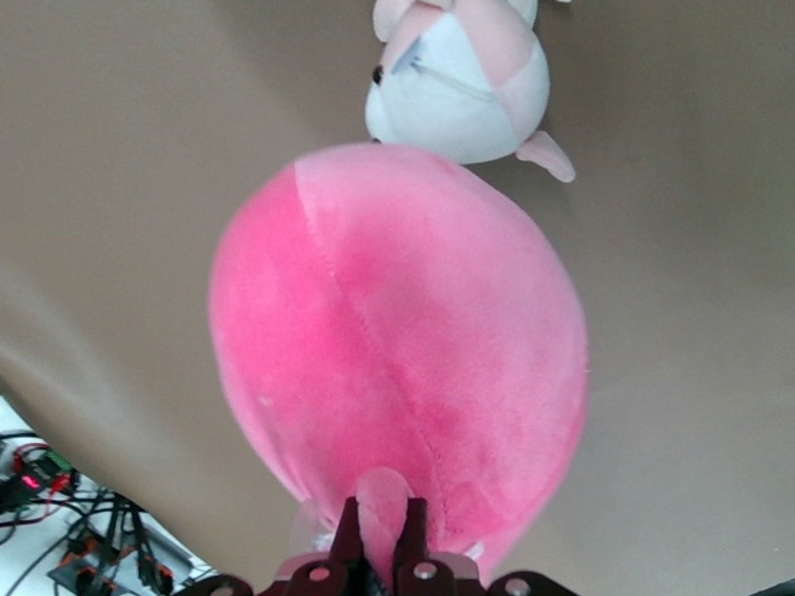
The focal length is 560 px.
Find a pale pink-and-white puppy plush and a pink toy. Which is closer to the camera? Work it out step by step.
Pale pink-and-white puppy plush: pixel (461, 80), depth: about 30.2 cm
Pink toy: pixel (389, 322), depth: about 17.3 cm
Comparison: 17.3 < 30.2
Answer: pink toy
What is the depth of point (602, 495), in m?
0.802
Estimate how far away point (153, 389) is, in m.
0.576
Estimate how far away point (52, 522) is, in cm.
66.0
